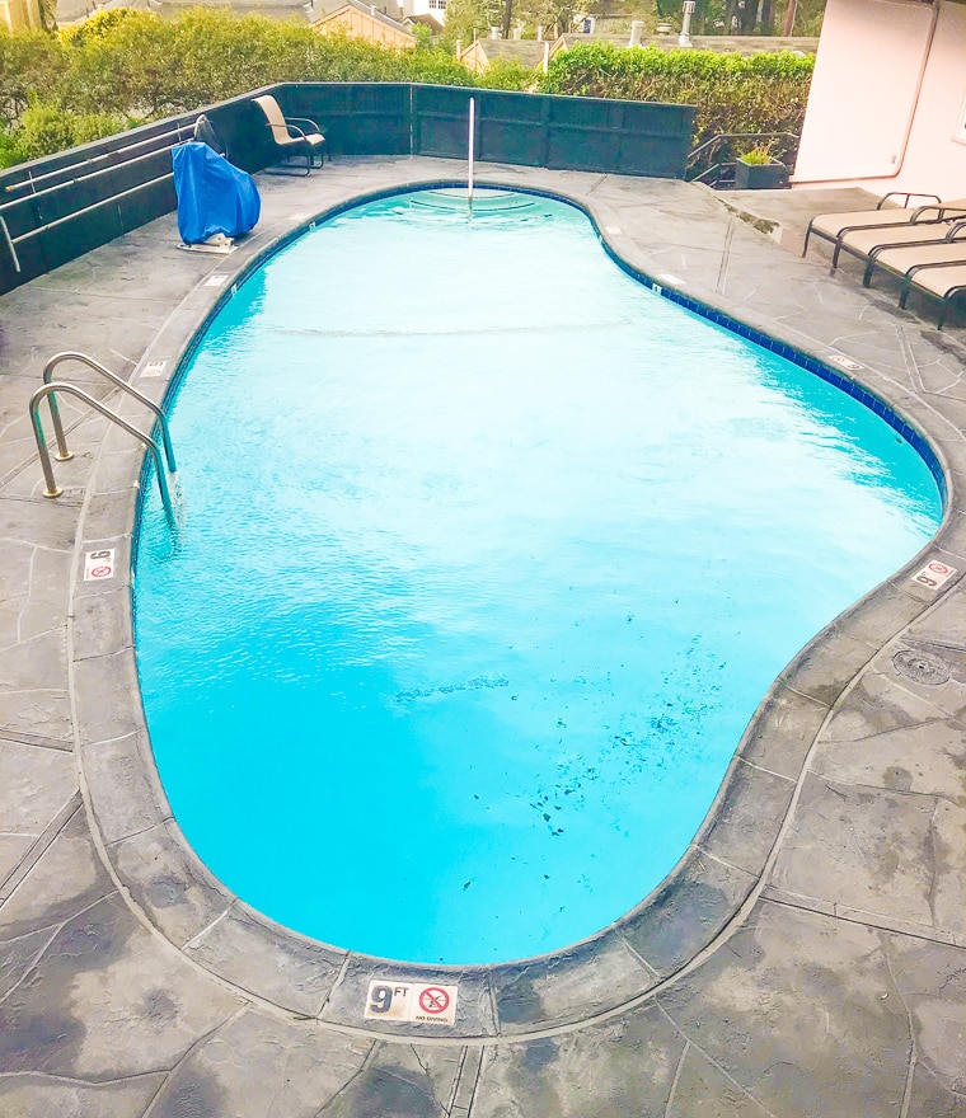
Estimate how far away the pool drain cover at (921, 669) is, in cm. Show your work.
Edge pixels: (891, 660), (950, 675)
Real size ≈ 35.7 cm
Size in the image = √((950 - 891)² + (675 - 660)²) = 61 px
Focal length ≈ 900 px
Distance = focal length · real size / size in the image = 900 · 35.7 / 61 = 526.7 cm
